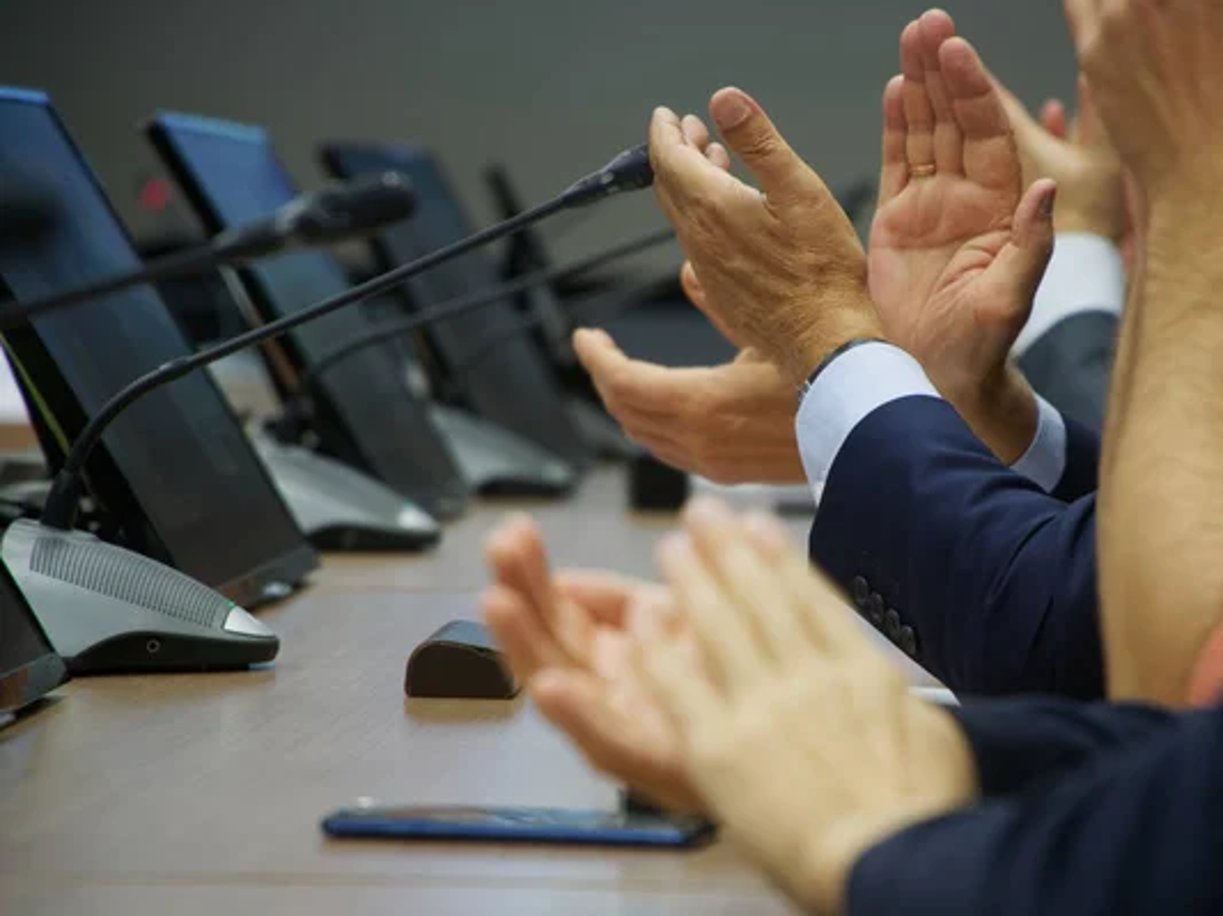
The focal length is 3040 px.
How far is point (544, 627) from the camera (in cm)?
103.3
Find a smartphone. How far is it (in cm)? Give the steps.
Position in the image: (519, 827)
Opposite edges: (322, 823), (712, 832)
Size in pixels = √((712 − 322)² + (832 − 823)²) = 390 px
Actual size ≈ 14.9 cm
Distance = focal length × actual size / size in pixels = 3040 × 14.9 / 390 = 116.1 cm
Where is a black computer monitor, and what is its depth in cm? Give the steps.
Position in the image: (299, 283)
Opposite edges: (170, 113), (441, 513)
Size in pixels = √((441 − 170)² + (513 − 113)²) = 483 px
Actual size ≈ 35.7 cm
Distance = focal length × actual size / size in pixels = 3040 × 35.7 / 483 = 224.7 cm
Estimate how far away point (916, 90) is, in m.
1.53
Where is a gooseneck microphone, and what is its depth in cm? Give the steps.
Position in the image: (177, 368)
Opposite edges: (44, 506), (645, 152)
Size in pixels = √((645 − 44)² + (506 − 152)²) = 698 px
Actual size ≈ 34.3 cm
Distance = focal length × actual size / size in pixels = 3040 × 34.3 / 698 = 149.4 cm
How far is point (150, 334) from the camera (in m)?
1.75
